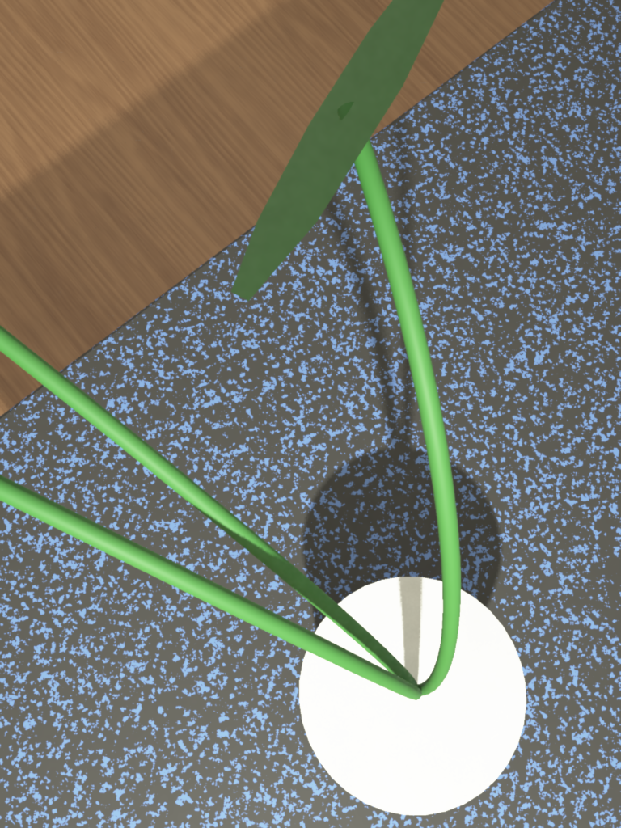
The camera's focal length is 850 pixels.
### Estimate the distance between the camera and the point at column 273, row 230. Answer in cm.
14.9 centimeters

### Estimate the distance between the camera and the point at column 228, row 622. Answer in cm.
38.4 centimeters

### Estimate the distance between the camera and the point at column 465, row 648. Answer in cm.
31.1 centimeters

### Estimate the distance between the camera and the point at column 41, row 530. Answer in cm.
39.2 centimeters

